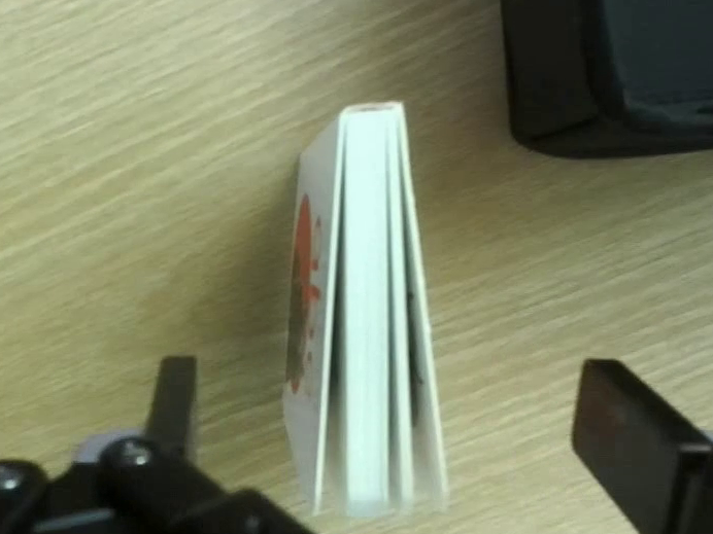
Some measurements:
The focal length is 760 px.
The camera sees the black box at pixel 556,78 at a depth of 9 in.
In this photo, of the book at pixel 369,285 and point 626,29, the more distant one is point 626,29.
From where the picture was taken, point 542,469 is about 11 in away.
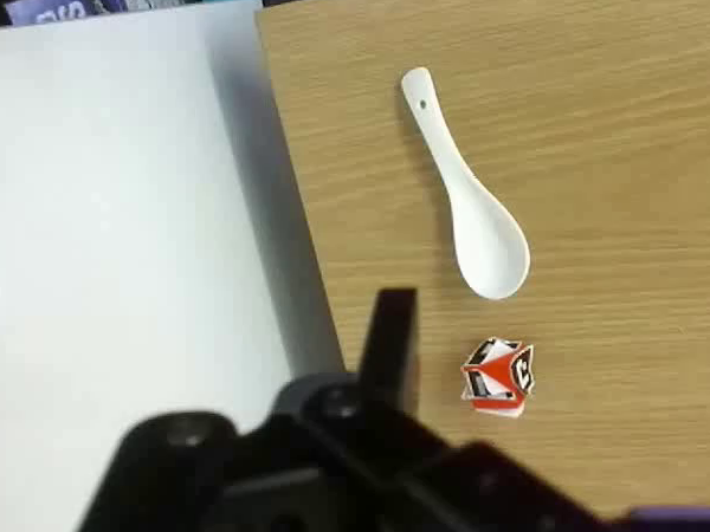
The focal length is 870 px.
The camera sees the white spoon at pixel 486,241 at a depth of 20 in.
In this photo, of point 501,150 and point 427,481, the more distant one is point 501,150.
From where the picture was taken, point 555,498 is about 4 in away.
